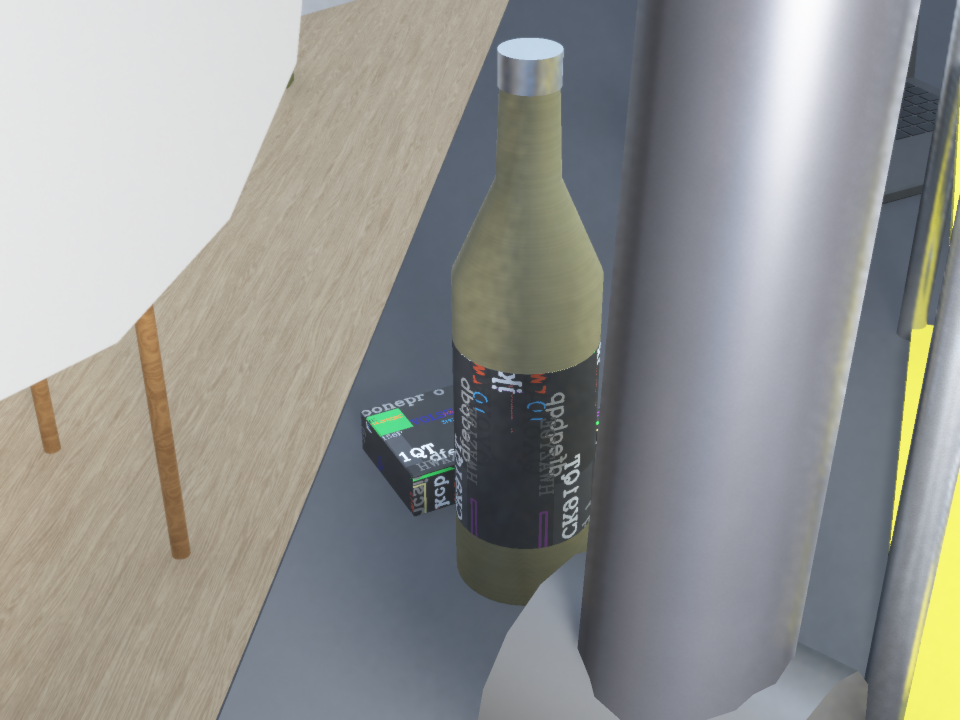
Q1. Could you estimate how far the bottle at x=525, y=348 is from the camera in millimeters? Digits only.
A1. 661

Q2. Could you estimate how far the point at x=542, y=464 is from the camera in millimeters? Digits only.
A2. 698

Q3. Could you estimate how far the point at x=798, y=253 is from the camera in millimeters? Digits only.
A3. 375

Q4. Could you estimate how far the point at x=724, y=534 is from the camera in millimeters? Digits only.
A4. 419

Q5. Could you estimate how far the point at x=565, y=406 is from the camera in millimeters? Digits only.
A5. 684

Q6. Could you estimate how far the point at x=188, y=317 is from the camera in millimeters? Digits only.
A6. 2655

Q7. Could you tell me how far apart the bottle at x=525, y=348 and the point at x=542, y=464 really are in millimeters? Digits only.
A7. 71

Q8. How far off is the point at x=609, y=629 from the point at x=188, y=317 in millimeters? Digits only.
A8. 2288

